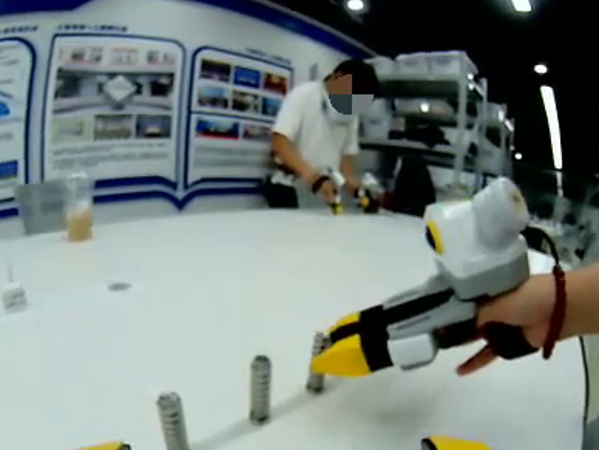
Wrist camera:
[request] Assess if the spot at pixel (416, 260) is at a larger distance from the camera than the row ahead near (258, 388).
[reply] Yes
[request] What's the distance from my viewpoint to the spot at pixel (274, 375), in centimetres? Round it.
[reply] The camera's distance to the spot at pixel (274, 375) comes out to 28cm.
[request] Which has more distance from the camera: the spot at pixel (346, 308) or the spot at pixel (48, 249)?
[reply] Between the spot at pixel (48, 249) and the spot at pixel (346, 308), the more distant from the lens is the spot at pixel (48, 249).
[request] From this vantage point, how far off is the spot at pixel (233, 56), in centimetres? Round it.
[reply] The distance from the camera to the spot at pixel (233, 56) is 234cm.
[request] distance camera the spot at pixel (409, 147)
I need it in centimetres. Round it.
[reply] The distance from the camera to the spot at pixel (409, 147) is 239cm.
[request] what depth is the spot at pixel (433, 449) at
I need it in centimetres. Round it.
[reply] The photo places the spot at pixel (433, 449) at a depth of 8cm.
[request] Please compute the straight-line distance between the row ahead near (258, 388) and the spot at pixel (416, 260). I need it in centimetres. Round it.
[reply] The real-world distance between the row ahead near (258, 388) and the spot at pixel (416, 260) is approximately 66cm.
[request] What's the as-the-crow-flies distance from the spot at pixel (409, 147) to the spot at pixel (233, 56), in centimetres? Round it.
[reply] Between the spot at pixel (409, 147) and the spot at pixel (233, 56), the distance is 152cm.
